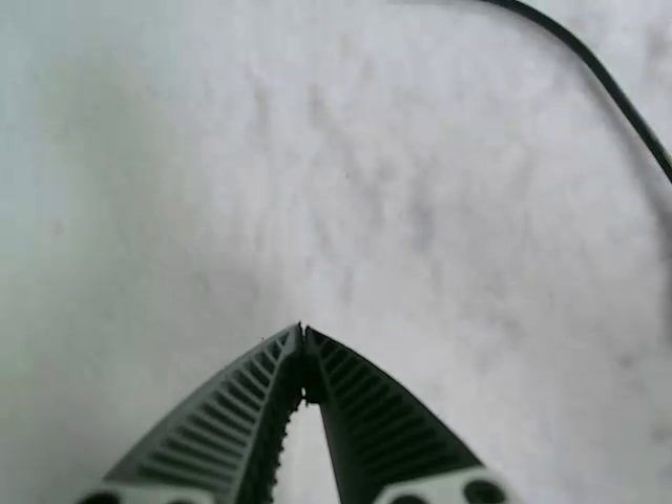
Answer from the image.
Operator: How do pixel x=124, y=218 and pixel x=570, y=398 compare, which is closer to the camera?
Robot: pixel x=570, y=398
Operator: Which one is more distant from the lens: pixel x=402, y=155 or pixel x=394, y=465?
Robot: pixel x=402, y=155
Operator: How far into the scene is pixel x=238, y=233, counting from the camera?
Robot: 177 mm
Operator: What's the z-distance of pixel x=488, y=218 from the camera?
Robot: 162 mm
